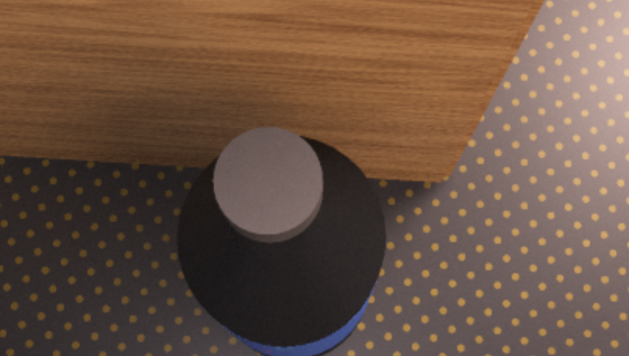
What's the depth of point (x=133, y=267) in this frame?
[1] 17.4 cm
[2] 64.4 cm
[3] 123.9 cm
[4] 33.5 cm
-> 2
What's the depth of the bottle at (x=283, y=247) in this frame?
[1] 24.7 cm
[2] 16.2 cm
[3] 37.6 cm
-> 3
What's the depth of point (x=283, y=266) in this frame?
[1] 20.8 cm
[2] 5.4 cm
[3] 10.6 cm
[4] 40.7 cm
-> 4
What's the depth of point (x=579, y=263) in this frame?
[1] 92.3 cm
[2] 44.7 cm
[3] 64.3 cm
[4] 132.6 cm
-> 3
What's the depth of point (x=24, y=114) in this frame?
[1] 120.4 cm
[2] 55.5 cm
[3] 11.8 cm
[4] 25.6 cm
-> 2
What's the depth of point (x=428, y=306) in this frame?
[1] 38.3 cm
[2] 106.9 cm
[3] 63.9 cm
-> 3
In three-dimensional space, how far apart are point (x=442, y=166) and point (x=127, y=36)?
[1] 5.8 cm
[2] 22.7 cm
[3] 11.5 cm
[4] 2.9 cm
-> 2
